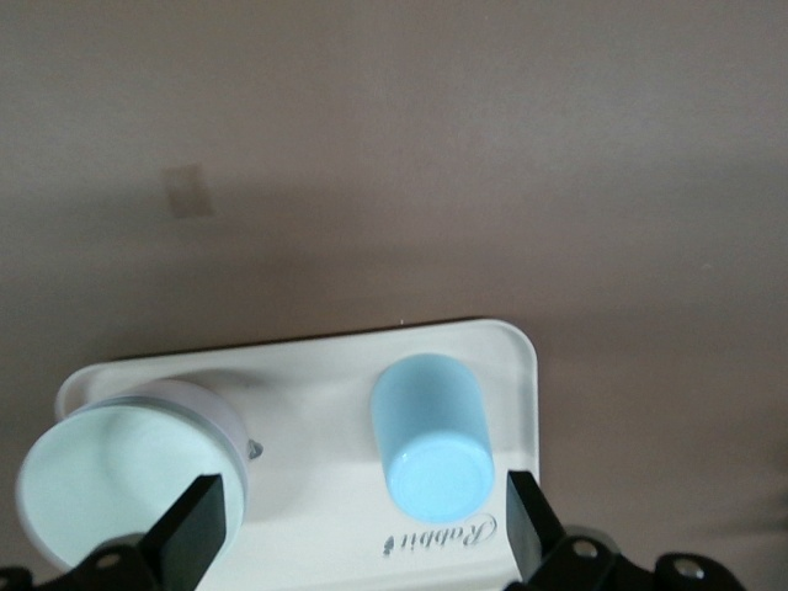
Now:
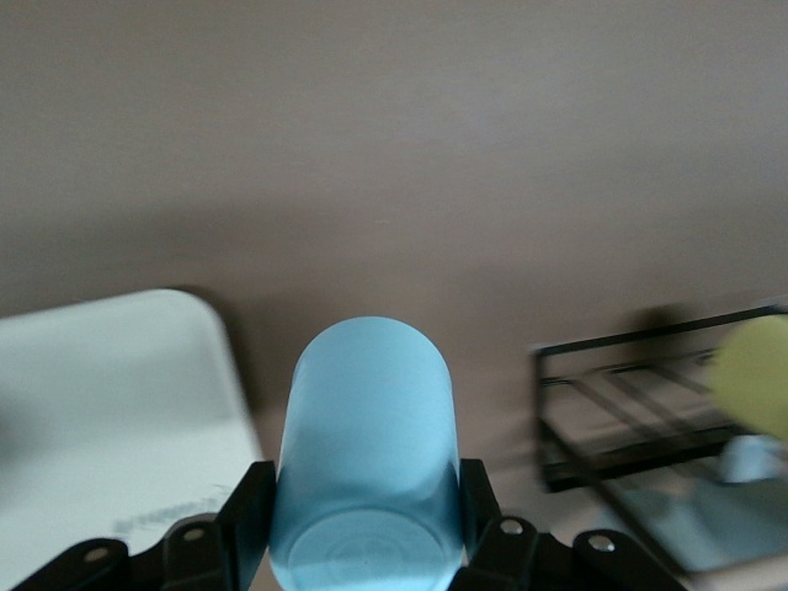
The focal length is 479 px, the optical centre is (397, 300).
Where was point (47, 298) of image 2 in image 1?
[373, 318]
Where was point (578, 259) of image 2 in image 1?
out of view
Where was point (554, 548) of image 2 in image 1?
on the gripper
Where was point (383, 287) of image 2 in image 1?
[690, 332]
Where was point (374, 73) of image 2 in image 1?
[733, 113]
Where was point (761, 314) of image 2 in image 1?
out of view
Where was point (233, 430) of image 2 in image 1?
[515, 462]
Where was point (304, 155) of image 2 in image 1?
[644, 194]
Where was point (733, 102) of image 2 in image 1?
out of view
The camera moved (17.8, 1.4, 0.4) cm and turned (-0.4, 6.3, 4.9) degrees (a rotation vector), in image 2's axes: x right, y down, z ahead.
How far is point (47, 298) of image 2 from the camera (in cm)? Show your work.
Match in image 1: (373, 318)
Lens distortion: small
Corrected for the turn = (373, 318) rotated by (0.4, -6.3, -4.9) degrees = (321, 319)
Shift in x = 321 - 47 = 274 px
Pixels from centre = 321 - 397 = -76 px
Depth = (focal length * move right - pixels from centre * move ahead) / shift = (479 * 17.8 - (-76) * 0.4) / 274 = (8526.2 - (-30.4)) / 274 = 8556.6 / 274 = 31.2 cm
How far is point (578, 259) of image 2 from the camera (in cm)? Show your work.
Match in image 1: out of view, so can't triangulate
Estimated depth ≈ 36.9 cm
